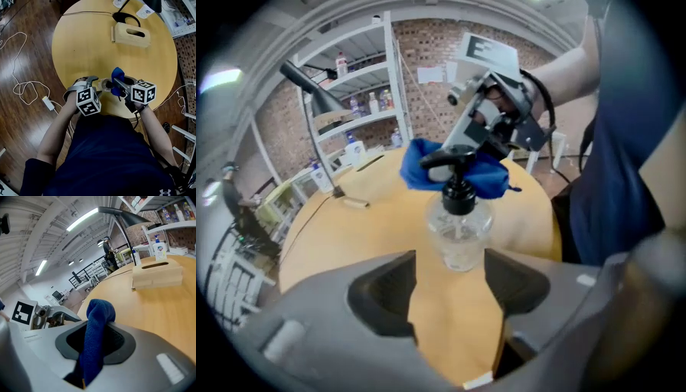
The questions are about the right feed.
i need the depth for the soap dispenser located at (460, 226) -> 103 millimeters
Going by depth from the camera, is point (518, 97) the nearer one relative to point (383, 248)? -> Yes
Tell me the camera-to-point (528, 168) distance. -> 1510 millimeters
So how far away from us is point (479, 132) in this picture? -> 115 millimeters
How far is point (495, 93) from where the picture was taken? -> 104 millimeters
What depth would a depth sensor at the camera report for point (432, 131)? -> 1476 millimeters
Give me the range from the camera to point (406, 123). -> 1315 millimeters
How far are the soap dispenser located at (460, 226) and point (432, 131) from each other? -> 1653 millimeters
